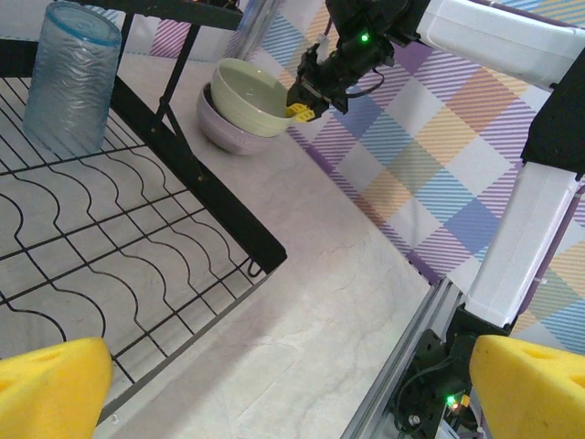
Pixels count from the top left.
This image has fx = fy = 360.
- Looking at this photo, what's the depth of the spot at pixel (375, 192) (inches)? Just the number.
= 32.8
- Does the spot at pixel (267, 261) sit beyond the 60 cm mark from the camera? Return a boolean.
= False
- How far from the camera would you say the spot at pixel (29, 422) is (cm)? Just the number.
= 6.6
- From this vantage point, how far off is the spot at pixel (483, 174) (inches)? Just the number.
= 27.6
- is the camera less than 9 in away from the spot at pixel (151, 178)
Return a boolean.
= False
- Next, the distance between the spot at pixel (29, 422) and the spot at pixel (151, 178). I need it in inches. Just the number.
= 16.7
